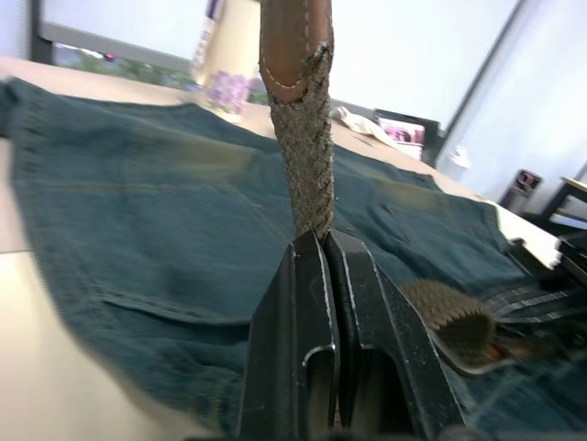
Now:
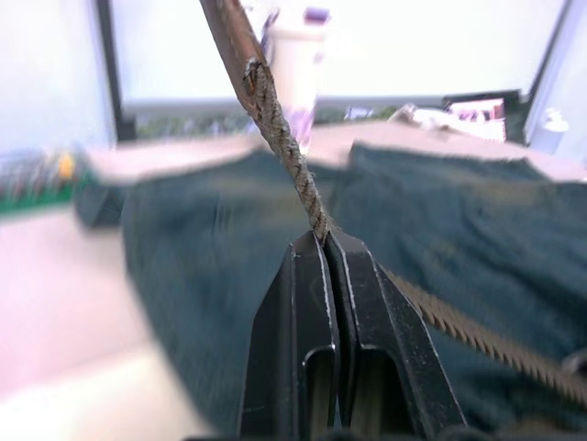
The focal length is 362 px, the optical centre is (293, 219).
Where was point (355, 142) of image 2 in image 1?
hidden
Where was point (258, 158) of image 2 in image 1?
[187, 110]
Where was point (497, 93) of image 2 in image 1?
[420, 120]
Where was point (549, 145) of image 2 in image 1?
[453, 176]
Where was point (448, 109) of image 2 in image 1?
[375, 122]
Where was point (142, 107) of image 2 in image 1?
[64, 30]
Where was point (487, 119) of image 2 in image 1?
[408, 141]
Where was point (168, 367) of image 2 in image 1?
[41, 273]
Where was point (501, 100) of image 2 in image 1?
[422, 128]
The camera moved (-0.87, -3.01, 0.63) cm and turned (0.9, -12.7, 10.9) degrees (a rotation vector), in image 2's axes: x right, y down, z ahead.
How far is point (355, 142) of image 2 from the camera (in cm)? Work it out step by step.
In image 1: hidden, so can't triangulate
Estimated depth ≈ 55.4 cm
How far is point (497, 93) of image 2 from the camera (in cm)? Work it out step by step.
In image 1: (420, 120)
Lens distortion: small
Corrected for the turn = (420, 120) rotated by (-0.9, 12.7, -10.9) degrees = (494, 83)
Disparity in y = 83 - 93 = -10 px
Pixels from centre = 83 - 219 = -136 px
Depth = (focal length * move down - pixels from centre * move ahead) / disparity = (362 * (-3.01) - (-136) * 0.63) / (-10) = (-1089.62 - (-85.68)) / (-10) = -1003.94 / (-10) = 100.4 cm
